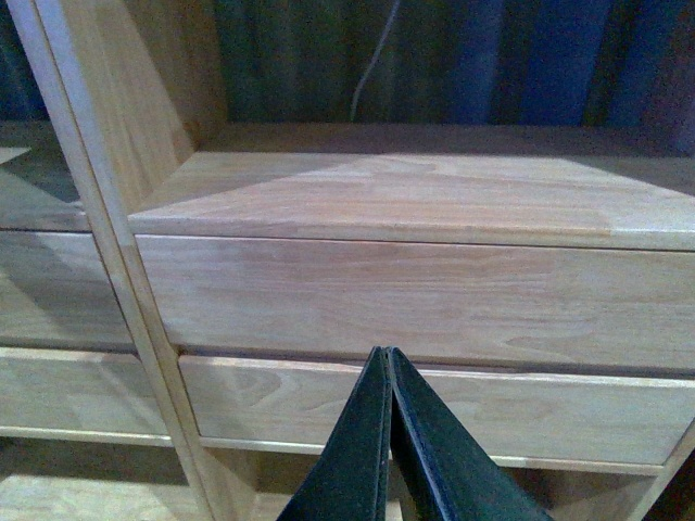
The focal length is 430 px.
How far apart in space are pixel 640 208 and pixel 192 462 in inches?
24.12

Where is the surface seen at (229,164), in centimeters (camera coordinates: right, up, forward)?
(-13.4, 11.5, 49.0)

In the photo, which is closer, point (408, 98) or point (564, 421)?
point (564, 421)

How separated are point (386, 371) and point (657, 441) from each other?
0.57 metres

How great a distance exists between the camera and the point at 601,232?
0.35m

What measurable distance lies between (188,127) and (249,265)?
0.717 ft

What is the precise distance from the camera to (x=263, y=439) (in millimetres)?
552

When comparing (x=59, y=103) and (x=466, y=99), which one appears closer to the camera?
(x=59, y=103)

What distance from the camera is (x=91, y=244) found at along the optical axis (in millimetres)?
399

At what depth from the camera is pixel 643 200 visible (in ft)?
1.31

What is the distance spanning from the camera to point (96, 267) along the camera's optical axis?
0.41m

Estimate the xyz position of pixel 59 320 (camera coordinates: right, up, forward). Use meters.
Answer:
(-0.312, -0.060, 0.463)

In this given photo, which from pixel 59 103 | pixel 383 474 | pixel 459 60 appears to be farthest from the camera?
pixel 459 60

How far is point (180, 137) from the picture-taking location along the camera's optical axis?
48.5 cm

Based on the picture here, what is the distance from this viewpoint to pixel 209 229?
1.244ft

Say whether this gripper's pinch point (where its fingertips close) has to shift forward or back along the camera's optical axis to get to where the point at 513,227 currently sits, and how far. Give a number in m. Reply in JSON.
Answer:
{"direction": "forward", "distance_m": 0.255}

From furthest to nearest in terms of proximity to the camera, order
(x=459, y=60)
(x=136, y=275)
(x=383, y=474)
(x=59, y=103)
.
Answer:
(x=459, y=60) > (x=136, y=275) > (x=59, y=103) > (x=383, y=474)

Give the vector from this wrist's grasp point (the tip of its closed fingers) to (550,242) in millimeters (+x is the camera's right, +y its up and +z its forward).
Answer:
(161, 42, 259)

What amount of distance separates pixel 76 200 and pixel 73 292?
97 millimetres

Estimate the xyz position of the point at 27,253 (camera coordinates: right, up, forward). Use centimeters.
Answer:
(-30.8, 1.2, 41.2)

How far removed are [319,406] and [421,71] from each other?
51.0 cm

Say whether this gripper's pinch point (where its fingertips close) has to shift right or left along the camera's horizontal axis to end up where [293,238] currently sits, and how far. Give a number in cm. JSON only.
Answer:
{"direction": "left", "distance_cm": 5.5}

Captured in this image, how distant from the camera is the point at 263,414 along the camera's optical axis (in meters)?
0.52

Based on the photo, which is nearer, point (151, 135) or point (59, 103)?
point (59, 103)

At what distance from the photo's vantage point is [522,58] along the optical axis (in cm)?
64.7

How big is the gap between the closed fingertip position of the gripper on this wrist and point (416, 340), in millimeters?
341

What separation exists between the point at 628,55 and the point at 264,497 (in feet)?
3.33
